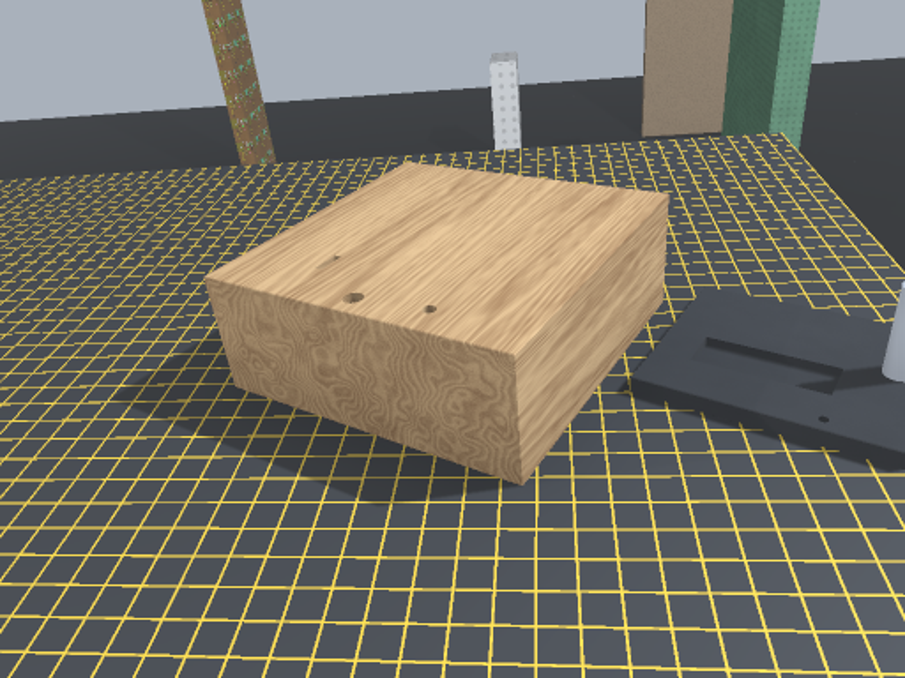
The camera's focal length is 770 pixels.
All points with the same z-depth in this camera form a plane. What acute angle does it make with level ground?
59°
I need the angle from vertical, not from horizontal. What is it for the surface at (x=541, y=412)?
0°
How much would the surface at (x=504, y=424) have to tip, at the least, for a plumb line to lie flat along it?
0°
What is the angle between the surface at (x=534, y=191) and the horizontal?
0°
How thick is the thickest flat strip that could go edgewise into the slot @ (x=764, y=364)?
2.5 centimeters
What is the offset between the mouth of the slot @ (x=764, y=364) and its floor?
0.5 centimeters
